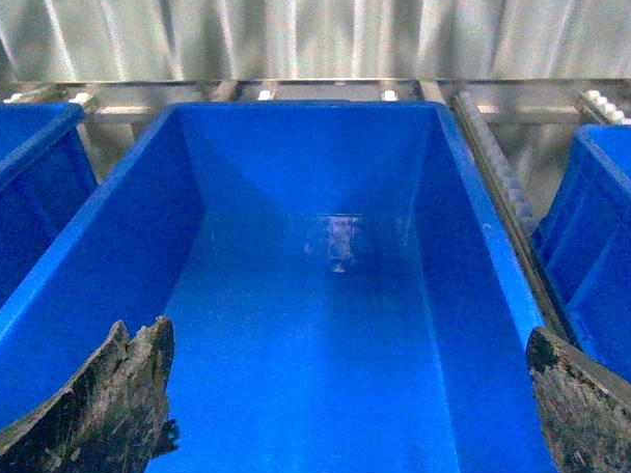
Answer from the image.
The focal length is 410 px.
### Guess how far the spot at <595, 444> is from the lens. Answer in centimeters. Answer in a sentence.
In camera coordinates, the spot at <595, 444> has a depth of 7.7cm.

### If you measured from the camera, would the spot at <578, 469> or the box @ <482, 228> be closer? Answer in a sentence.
When the spot at <578, 469> and the box @ <482, 228> are compared by distance to the camera, the closer is the spot at <578, 469>.

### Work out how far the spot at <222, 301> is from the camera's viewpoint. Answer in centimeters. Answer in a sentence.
From the lens, the spot at <222, 301> is about 50.9cm away.

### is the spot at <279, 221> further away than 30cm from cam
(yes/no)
yes

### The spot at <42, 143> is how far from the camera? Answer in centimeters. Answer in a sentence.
Along the camera's viewing axis, the spot at <42, 143> is 49.3cm out.

